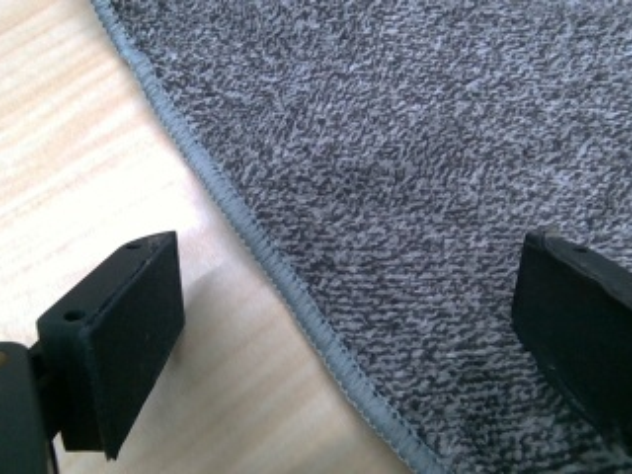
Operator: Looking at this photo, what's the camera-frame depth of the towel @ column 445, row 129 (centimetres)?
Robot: 10.7 cm
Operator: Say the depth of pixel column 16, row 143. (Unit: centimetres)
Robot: 12.2 cm
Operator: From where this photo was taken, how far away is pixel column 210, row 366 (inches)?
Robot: 4.0 in
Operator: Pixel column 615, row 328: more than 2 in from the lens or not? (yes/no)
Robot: Yes
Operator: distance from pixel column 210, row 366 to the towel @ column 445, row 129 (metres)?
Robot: 0.081 m
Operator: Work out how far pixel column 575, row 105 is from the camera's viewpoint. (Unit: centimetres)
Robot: 11.2 cm
